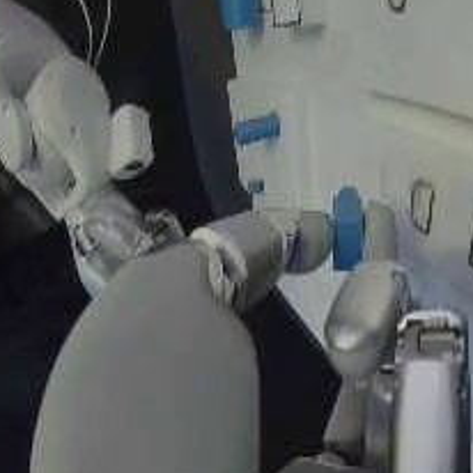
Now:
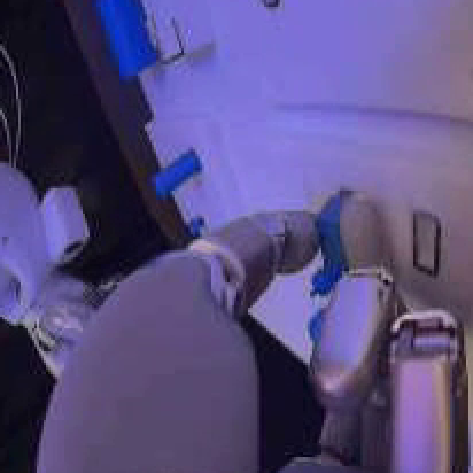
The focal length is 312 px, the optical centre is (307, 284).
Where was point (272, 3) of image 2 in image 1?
[397, 8]
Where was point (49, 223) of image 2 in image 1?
[118, 134]
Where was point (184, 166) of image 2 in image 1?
[260, 127]
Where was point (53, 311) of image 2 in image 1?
[99, 218]
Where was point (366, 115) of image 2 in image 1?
[455, 122]
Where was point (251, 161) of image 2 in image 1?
[333, 138]
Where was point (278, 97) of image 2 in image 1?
[379, 87]
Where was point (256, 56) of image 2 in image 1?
[367, 46]
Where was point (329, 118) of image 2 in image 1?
[422, 116]
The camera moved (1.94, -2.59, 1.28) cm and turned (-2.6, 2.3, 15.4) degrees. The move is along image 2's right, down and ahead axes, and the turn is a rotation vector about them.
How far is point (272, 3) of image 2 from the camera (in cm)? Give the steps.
Same point in image 1: (397, 8)
Lens distortion: too large to triangulate
Depth ≈ 9.7 cm
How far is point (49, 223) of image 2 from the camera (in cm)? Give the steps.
Same point in image 1: (118, 134)
Lens distortion: too large to triangulate
Depth ≈ 21.9 cm
